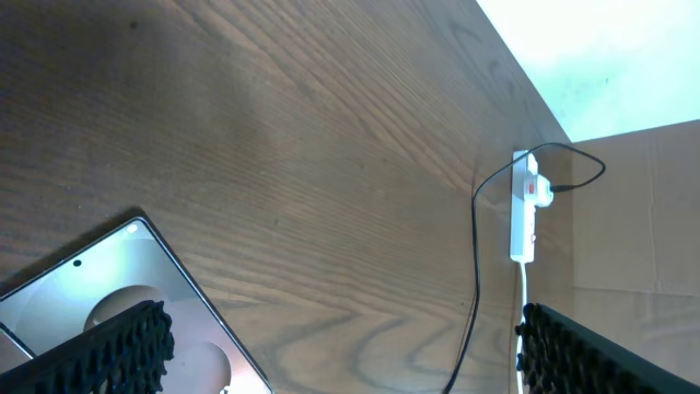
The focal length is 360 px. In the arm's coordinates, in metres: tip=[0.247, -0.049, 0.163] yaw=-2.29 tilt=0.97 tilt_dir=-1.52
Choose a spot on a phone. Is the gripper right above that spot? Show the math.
Phone: at (98, 273)
Spot straight below the gripper: (147, 284)
Gap right in the picture ≈ -0.025 m
Gap up in the picture ≈ 0.007 m
Picture right, in the arm's axes = (cos(yaw), sin(yaw)) = (cos(-2.29), sin(-2.29)) = (-0.659, -0.752)
Picture up, in the arm's axes = (-sin(yaw), cos(yaw)) = (0.752, -0.659)
Move = gap right × picture right + gap up × picture up = -0.025 × (-0.659, -0.752) + 0.007 × (0.752, -0.659) = (0.022, 0.014) m
New position = tip + move = (0.247, -0.049) + (0.022, 0.014) = (0.269, -0.035) m
Length of the move = √(0.022² + 0.014²) = 0.026 m
Lined up (within 0.02 m)? 0.026 ≥ 0.02, so no
